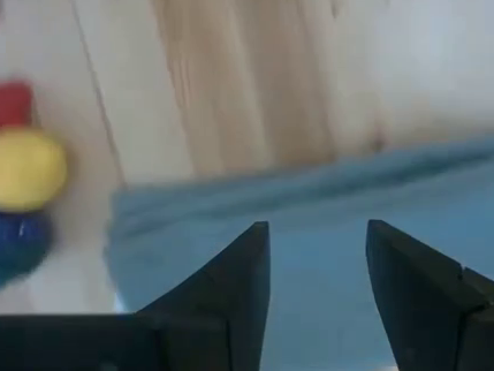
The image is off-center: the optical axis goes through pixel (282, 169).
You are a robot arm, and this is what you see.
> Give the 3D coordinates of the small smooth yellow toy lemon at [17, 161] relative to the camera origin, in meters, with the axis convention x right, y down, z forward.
(-0.138, -0.004, 0.191)
